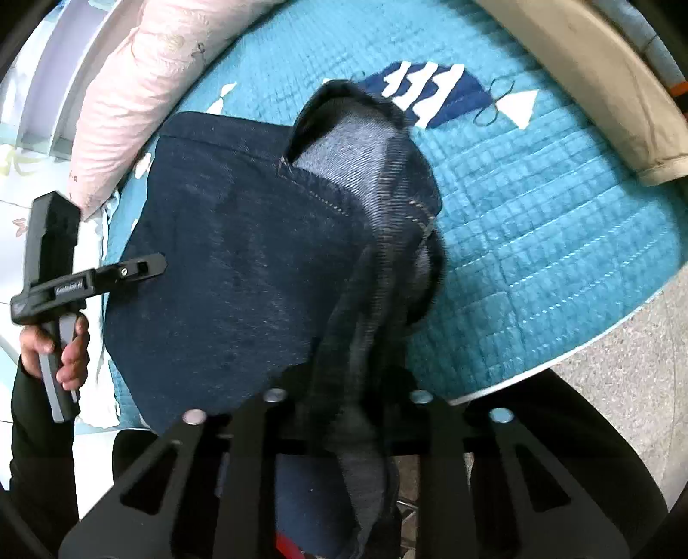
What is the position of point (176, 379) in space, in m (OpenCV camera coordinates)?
(-0.136, 0.081, 0.171)

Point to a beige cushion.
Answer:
[594,86]

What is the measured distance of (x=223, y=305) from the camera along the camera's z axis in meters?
0.168

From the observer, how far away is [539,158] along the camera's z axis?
10.6cm

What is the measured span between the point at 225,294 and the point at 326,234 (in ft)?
0.274

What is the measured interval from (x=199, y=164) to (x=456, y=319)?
0.232 metres

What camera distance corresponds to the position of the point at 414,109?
14.4 centimetres

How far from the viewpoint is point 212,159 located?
7.32 inches

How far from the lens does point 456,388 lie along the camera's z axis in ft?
0.394

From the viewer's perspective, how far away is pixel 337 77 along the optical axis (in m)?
0.179

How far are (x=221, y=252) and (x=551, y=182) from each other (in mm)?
216

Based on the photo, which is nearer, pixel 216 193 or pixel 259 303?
pixel 259 303

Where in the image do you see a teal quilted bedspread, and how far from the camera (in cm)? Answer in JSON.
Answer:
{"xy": [538, 241], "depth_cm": 10.6}

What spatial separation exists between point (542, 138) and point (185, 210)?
10.69 inches

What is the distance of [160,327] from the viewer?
7.34 inches

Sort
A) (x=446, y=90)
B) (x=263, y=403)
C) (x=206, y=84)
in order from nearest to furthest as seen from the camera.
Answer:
(x=263, y=403)
(x=446, y=90)
(x=206, y=84)

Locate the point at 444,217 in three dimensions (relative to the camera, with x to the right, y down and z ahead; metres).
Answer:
(0.053, -0.033, 0.132)

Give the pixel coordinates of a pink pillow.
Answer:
(155, 86)

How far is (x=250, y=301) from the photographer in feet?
0.532

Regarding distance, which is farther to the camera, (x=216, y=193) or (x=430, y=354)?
(x=216, y=193)
